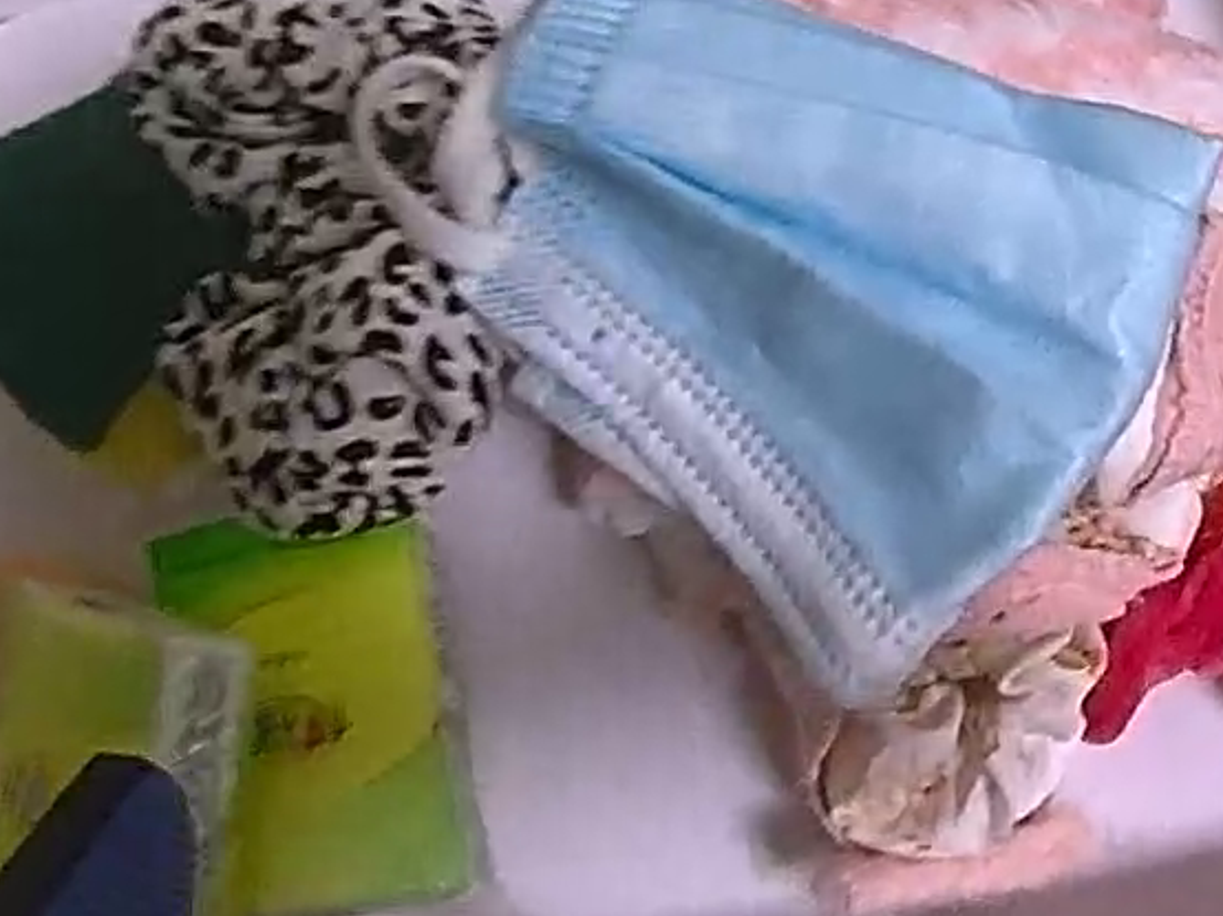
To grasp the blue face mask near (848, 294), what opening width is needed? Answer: 0.067 m.
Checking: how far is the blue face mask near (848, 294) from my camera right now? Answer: 0.157 m.
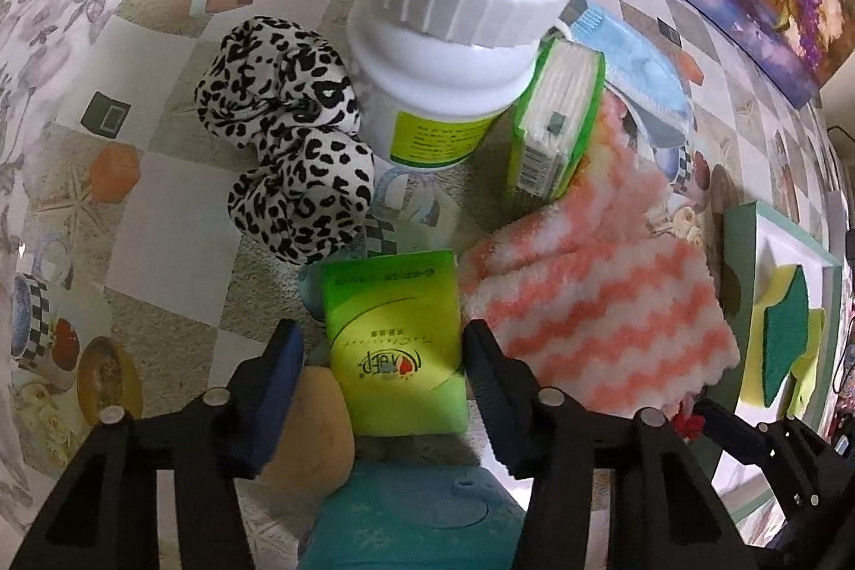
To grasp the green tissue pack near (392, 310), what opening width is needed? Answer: 0.043 m.
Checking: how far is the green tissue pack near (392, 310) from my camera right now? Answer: 0.117 m.
